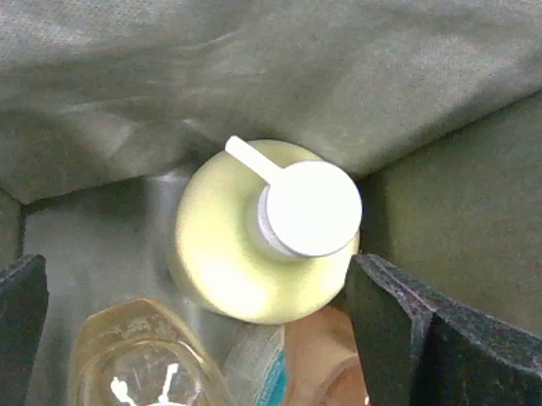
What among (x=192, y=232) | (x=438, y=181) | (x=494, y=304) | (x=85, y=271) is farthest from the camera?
(x=85, y=271)

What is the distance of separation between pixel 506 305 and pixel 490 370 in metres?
0.076

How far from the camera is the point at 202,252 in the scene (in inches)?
8.04

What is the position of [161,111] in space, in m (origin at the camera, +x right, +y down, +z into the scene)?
(-0.042, -0.035, 0.204)

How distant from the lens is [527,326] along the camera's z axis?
0.452 ft

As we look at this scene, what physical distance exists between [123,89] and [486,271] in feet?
0.382

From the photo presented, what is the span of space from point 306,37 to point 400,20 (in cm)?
2.0

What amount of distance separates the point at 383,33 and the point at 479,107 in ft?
0.165

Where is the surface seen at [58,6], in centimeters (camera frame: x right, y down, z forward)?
(-3.8, -3.5, 9.4)

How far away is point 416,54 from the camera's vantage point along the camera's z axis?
5.20 inches

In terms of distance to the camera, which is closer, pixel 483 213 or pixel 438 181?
pixel 483 213

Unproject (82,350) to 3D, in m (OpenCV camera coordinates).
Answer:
(-0.062, 0.049, 0.175)

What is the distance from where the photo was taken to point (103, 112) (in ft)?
0.658

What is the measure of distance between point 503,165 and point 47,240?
0.238 meters

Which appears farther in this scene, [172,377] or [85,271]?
[85,271]

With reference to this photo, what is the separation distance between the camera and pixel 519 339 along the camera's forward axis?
90mm

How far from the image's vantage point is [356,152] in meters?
0.208

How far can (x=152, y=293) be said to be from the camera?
31.4 centimetres

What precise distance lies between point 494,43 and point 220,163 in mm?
114

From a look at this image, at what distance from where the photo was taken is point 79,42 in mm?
107

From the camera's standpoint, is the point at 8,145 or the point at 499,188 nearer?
the point at 499,188

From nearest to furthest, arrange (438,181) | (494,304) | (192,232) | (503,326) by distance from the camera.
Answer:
(503,326) → (494,304) → (438,181) → (192,232)

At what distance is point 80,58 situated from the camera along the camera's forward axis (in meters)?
0.117
